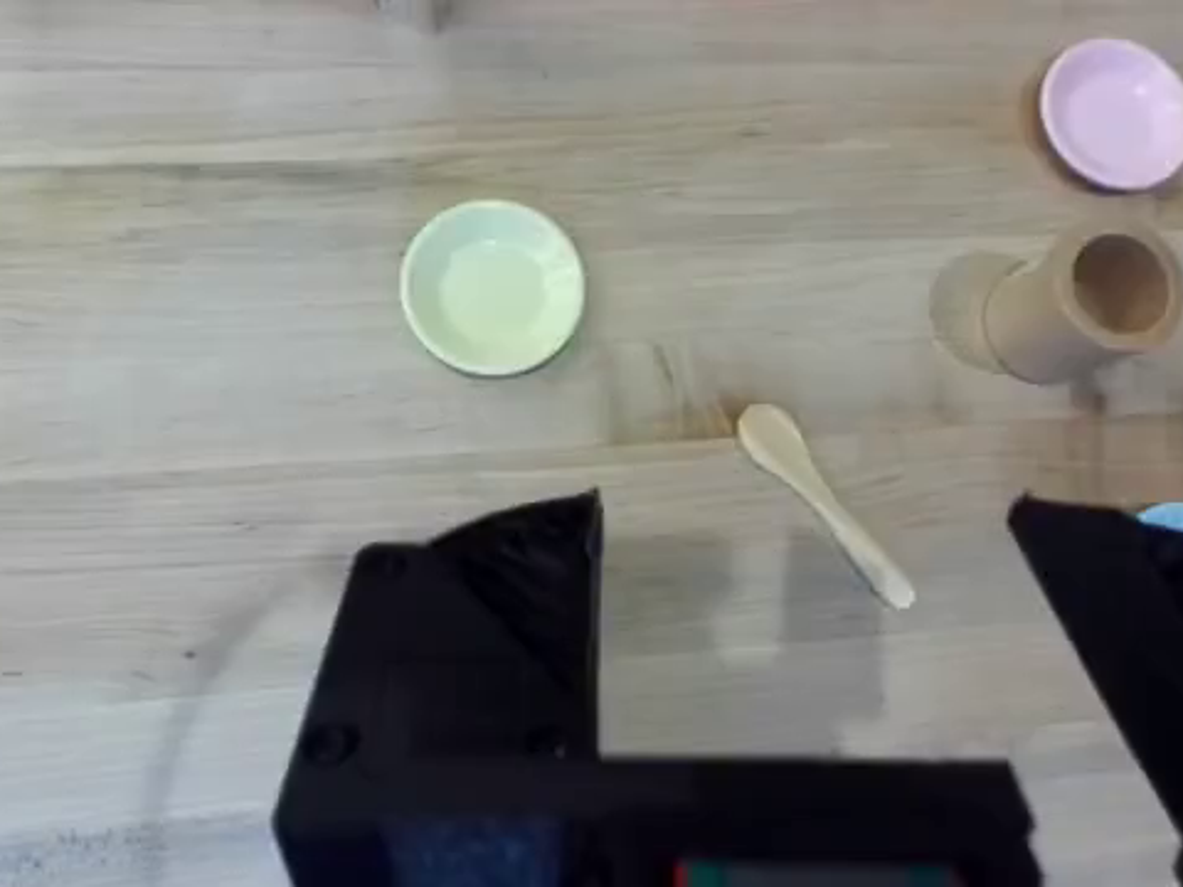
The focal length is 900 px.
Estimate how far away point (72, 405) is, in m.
0.375
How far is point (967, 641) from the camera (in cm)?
39.9
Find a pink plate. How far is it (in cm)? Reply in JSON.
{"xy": [1115, 94], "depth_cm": 44.7}
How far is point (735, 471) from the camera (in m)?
0.401
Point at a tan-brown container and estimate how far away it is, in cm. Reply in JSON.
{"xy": [1038, 321], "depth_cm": 38.6}
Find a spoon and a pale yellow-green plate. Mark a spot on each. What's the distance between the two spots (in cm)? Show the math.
Spoon: at (770, 432), depth: about 40.0 cm
Pale yellow-green plate: at (491, 269), depth: about 40.0 cm
Difference in the image plane: about 14.4 cm
Depth difference = 40.0 - 40.0 = 0.0 cm
Distance = sqrt(difference in the image plane^2 + depth difference^2) = sqrt(14.4^2 + 0.0^2) = 14.4 cm
